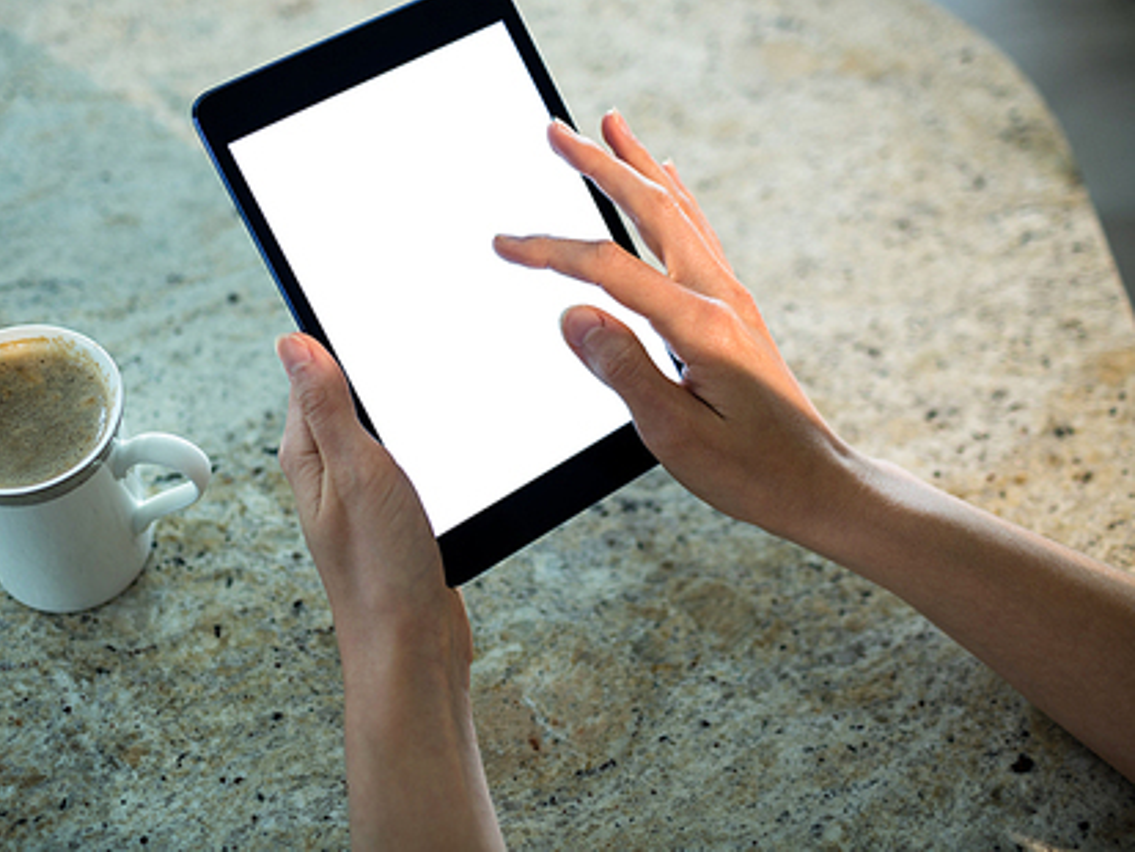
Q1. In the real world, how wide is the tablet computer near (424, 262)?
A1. About 12.4 cm.

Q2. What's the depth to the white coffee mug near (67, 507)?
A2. About 40.4 cm from the camera.

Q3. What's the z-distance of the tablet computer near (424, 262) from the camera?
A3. 44.3 cm from the camera.

